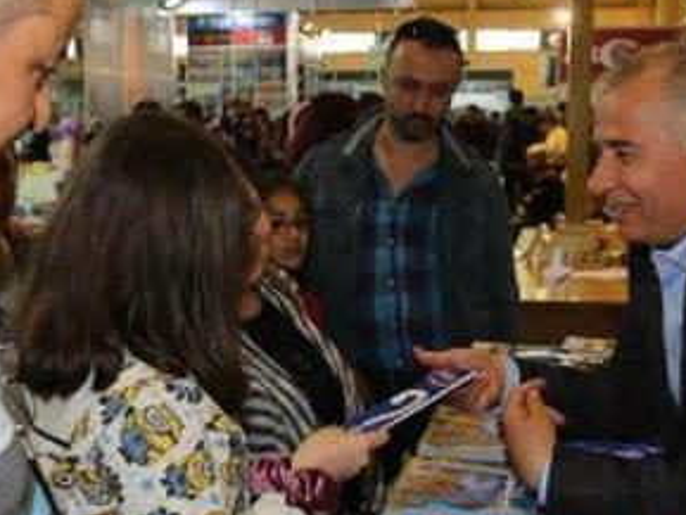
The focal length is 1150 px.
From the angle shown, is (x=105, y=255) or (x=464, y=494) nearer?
(x=105, y=255)

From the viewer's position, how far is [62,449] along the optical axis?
1586 millimetres

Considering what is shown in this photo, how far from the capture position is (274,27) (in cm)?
1465

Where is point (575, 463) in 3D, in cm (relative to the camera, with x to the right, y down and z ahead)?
(37, 33, 183)

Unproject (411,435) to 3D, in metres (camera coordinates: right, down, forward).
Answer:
(0.20, 0.51, 3.28)

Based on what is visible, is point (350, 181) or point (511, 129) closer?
point (350, 181)

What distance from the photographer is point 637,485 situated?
180 cm

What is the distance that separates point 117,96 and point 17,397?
35.9ft

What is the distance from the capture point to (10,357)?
1.78 metres

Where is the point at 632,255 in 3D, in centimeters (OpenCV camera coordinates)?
(57, 0, 226)

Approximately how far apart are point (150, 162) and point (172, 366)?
312mm

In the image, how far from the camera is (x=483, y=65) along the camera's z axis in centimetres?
3071

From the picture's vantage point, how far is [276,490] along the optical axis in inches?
67.6

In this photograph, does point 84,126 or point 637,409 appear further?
point 84,126

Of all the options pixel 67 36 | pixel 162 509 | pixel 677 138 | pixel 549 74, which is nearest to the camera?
pixel 67 36

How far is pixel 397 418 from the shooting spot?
71.1 inches

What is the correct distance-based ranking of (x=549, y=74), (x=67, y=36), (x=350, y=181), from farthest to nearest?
1. (x=549, y=74)
2. (x=350, y=181)
3. (x=67, y=36)

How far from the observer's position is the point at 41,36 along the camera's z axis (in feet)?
3.20

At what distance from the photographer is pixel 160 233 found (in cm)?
165

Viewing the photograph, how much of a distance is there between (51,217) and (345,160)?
1.98m

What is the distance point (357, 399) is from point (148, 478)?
0.94 metres

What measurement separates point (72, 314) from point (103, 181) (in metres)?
0.20

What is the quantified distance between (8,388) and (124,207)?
0.30 meters
